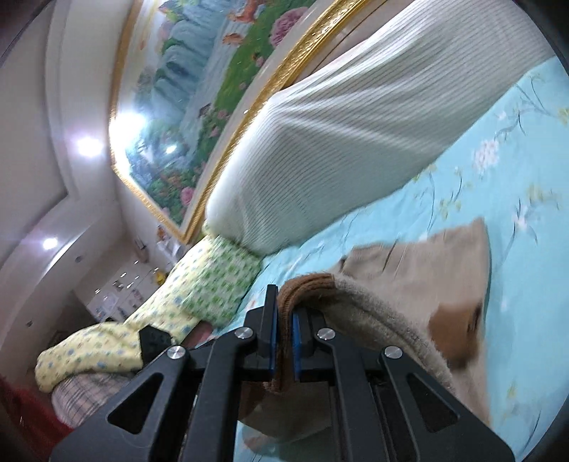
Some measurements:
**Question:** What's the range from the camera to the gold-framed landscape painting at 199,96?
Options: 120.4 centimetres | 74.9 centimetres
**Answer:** 74.9 centimetres

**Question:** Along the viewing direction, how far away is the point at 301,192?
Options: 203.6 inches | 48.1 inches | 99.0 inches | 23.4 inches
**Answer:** 23.4 inches

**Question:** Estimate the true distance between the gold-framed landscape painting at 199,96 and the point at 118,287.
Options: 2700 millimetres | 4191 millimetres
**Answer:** 2700 millimetres

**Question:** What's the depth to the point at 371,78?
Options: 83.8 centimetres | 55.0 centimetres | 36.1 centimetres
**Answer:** 36.1 centimetres

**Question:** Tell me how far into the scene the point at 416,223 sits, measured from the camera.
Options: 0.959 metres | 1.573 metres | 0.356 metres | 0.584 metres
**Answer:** 0.356 metres

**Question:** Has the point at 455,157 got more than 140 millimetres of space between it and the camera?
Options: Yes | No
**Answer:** Yes

